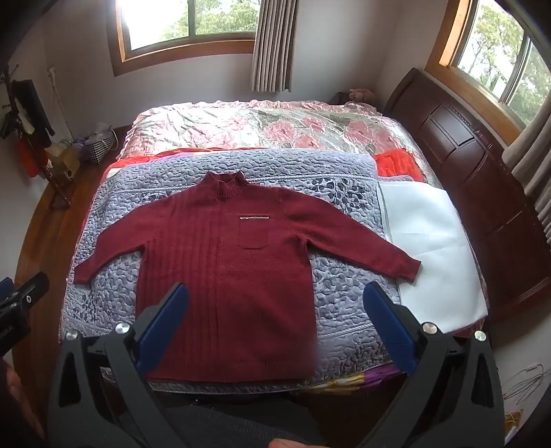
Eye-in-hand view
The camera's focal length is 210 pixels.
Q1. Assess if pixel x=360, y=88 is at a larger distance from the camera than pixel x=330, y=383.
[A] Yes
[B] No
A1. A

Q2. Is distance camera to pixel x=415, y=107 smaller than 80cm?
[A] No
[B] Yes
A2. A

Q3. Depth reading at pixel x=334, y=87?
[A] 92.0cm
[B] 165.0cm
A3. B

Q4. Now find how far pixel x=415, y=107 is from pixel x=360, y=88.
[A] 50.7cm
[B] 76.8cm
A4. B

